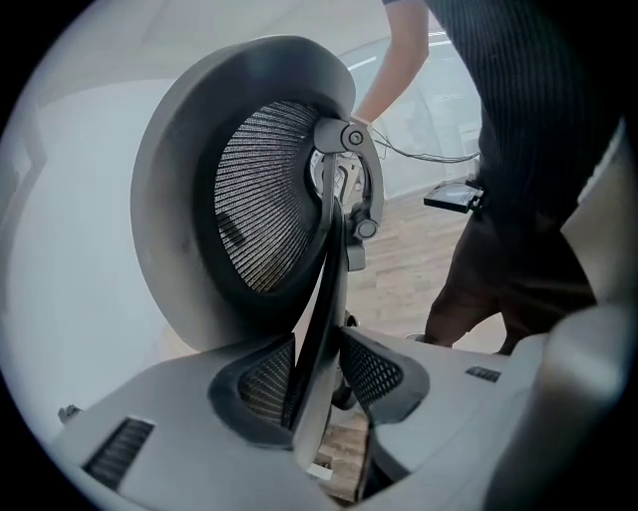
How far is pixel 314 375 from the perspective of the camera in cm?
8.8

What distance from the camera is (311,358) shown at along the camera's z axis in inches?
3.68

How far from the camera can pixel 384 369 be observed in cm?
6.5

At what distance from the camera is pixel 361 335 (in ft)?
0.32

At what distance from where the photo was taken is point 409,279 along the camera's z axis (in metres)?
1.14

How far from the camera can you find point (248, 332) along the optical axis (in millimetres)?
98

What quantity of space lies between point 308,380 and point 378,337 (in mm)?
56

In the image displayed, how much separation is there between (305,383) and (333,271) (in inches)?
3.51

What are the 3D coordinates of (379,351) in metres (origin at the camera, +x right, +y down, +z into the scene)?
(0.034, 0.054, 0.073)

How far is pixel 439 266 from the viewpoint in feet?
3.37

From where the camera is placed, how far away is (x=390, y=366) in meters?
0.06

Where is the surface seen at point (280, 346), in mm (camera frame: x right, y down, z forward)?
(-25, 59, 88)

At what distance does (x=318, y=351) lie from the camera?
0.314ft

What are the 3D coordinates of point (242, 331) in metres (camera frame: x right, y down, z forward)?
(-0.056, 0.056, 0.097)
